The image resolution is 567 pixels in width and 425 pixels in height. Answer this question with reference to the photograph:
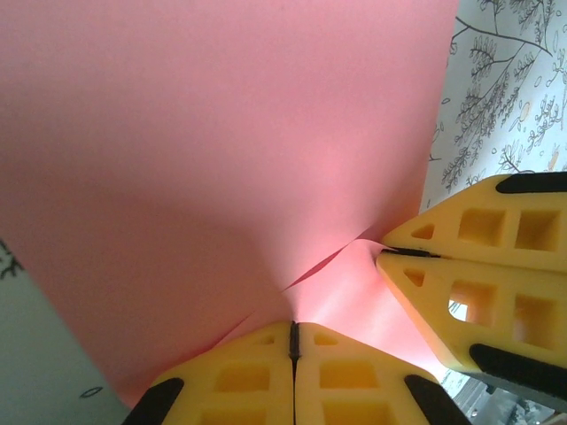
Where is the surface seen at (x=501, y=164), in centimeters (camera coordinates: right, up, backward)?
(10.1, 2.3, -16.0)

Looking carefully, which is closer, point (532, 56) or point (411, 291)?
point (411, 291)

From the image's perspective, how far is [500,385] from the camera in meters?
0.075

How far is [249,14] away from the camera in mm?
55

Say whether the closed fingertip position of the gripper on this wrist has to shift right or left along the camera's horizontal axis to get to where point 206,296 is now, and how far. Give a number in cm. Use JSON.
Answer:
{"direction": "left", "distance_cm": 1.8}

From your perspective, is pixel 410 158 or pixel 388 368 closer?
pixel 388 368

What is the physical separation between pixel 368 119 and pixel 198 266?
5.3 centimetres

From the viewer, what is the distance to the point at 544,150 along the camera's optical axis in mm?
201

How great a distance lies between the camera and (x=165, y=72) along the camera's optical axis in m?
0.050

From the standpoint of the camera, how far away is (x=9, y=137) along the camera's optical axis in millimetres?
42

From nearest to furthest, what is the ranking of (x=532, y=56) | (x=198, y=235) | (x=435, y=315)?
(x=198, y=235) → (x=435, y=315) → (x=532, y=56)

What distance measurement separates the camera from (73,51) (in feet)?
0.140

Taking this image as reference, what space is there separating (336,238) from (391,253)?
0.020 m

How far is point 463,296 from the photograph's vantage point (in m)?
0.095

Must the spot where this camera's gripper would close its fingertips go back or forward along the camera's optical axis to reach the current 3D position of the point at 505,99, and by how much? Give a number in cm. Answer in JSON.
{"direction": "forward", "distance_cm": 4.3}

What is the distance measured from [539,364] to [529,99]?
13.1 centimetres

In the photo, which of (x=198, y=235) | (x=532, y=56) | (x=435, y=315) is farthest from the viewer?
(x=532, y=56)

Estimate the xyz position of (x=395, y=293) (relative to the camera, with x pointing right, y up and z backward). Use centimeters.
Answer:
(3.2, -2.3, -10.0)

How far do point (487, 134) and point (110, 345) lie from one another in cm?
14.6

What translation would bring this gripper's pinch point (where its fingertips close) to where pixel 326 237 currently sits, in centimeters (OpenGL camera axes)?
(0.9, 2.8, 0.4)

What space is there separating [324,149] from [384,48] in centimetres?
2.7

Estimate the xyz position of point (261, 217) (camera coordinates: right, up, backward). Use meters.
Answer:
(-0.005, -0.001, -0.073)

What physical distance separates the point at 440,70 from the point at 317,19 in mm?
51

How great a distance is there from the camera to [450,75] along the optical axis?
10.3 cm

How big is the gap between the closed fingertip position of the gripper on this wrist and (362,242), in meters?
0.034

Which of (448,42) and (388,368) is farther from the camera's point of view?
(448,42)

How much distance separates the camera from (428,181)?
0.384 ft
